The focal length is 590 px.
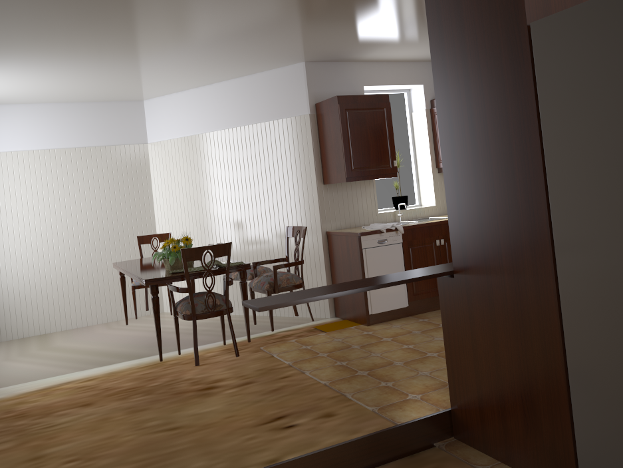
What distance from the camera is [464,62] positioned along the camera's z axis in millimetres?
2431

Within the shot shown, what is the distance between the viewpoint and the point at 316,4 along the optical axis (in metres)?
3.78

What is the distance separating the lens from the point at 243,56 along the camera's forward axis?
5014mm

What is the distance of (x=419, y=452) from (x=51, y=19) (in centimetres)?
322

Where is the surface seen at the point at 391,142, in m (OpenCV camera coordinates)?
(0.74, -0.84, 5.40)

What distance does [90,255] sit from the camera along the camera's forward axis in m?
6.46

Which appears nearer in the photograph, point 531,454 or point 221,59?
point 531,454

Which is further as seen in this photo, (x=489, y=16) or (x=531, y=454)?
(x=531, y=454)

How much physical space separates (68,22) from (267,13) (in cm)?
129

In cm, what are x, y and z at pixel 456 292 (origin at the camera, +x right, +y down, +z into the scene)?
(65, 26, 270)

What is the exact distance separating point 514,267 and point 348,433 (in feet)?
4.18

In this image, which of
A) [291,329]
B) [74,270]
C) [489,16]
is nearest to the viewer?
[489,16]

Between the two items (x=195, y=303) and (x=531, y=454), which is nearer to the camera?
(x=531, y=454)

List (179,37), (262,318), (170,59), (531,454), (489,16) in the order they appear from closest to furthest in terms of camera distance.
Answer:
(489,16) < (531,454) < (179,37) < (170,59) < (262,318)

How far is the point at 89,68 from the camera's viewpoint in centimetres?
489

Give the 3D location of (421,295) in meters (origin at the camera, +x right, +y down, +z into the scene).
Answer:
(0.99, 0.55, 5.41)

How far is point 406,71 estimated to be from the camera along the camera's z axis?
19.7 ft

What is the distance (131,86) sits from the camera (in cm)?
581

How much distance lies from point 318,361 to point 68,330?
11.0ft

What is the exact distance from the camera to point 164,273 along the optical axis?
4.07 meters

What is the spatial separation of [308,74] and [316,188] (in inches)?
43.2

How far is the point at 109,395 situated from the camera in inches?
159

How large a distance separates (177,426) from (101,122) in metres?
4.19
